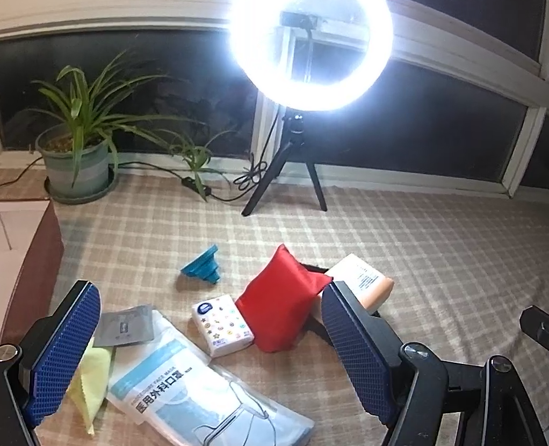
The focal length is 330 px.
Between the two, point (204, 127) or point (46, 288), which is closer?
point (46, 288)

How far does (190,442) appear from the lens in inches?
10.50

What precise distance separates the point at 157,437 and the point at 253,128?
607 mm

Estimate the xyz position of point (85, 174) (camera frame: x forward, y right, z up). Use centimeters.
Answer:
(52.3, -33.8, 8.4)

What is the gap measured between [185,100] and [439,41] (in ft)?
1.903

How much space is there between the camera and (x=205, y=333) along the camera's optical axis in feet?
1.223

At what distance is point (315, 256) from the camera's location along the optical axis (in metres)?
0.560

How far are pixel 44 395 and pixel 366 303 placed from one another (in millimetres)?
393

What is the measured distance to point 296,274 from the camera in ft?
1.321

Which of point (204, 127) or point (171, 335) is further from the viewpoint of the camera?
point (204, 127)

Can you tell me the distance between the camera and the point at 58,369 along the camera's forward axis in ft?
0.237

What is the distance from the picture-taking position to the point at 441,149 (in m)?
0.833

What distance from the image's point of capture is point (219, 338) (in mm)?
367

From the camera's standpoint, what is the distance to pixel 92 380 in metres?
0.287

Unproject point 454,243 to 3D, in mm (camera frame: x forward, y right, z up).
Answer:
(666, 407, -52)

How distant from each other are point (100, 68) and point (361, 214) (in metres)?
0.629

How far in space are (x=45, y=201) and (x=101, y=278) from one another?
0.454 feet

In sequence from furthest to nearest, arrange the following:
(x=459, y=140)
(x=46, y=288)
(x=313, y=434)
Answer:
(x=459, y=140)
(x=46, y=288)
(x=313, y=434)

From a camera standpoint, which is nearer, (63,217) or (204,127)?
(63,217)

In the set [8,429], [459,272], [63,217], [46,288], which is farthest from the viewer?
[459,272]

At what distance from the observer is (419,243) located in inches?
25.26

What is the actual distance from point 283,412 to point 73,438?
0.225 m

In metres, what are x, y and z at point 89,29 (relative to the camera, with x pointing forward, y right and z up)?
(0.482, -0.342, 0.373)
